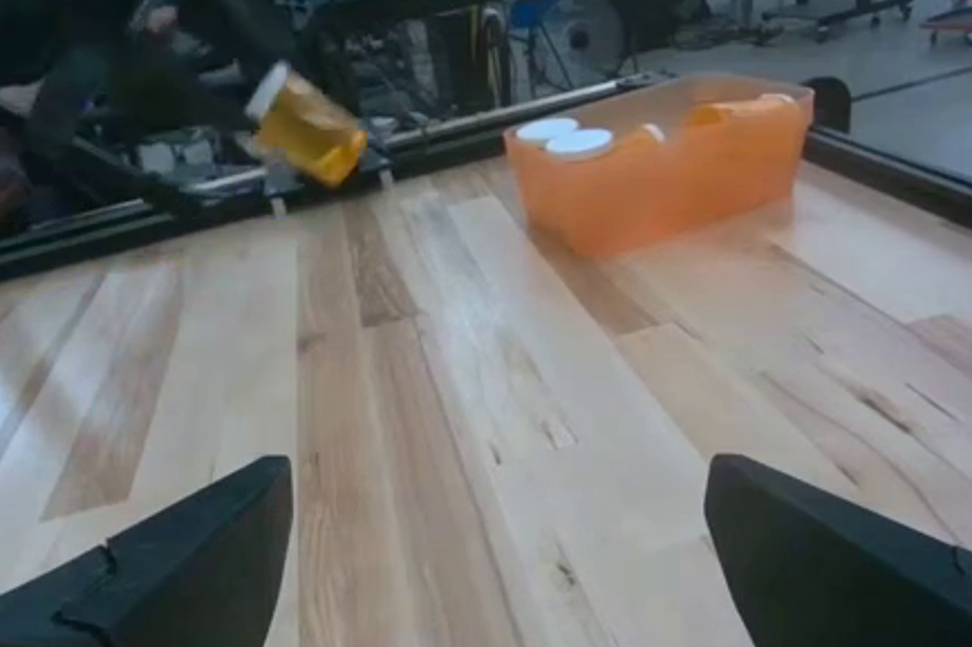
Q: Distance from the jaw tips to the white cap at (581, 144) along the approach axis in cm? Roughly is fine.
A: ~41 cm
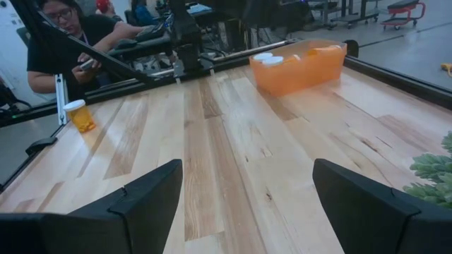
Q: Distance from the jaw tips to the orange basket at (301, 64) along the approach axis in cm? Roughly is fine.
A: ~39 cm
